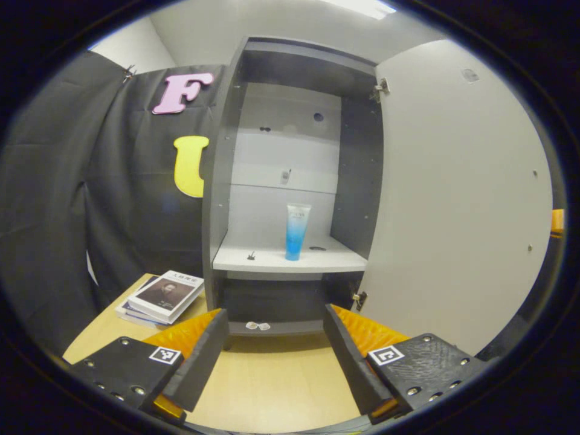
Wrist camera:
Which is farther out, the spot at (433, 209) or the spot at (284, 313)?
the spot at (284, 313)
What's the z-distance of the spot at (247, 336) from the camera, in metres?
0.547 metres
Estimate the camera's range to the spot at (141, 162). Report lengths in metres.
0.730 metres
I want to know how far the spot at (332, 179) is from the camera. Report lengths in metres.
0.726 metres
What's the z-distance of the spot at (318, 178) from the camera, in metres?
0.712 metres
